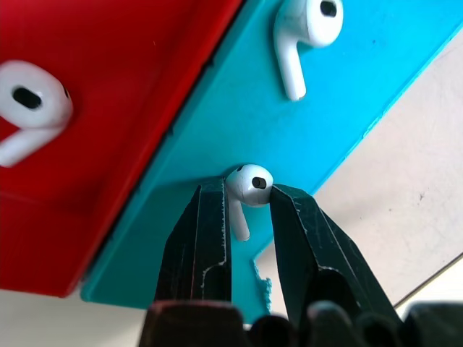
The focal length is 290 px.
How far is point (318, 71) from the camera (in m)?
0.09
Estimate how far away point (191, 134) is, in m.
0.09
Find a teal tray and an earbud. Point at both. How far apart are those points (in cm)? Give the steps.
Teal tray: at (239, 119), depth ≈ 9.3 cm
Earbud: at (36, 104), depth ≈ 8.0 cm
Offset across the image ≈ 5.8 cm
Depth offset = 9.3 − 8.0 = 1.3 cm
Total distance = √(offset across the image² + depth offset²) = √(5.8² + 1.3²) = 5.9 cm
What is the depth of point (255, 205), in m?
0.10
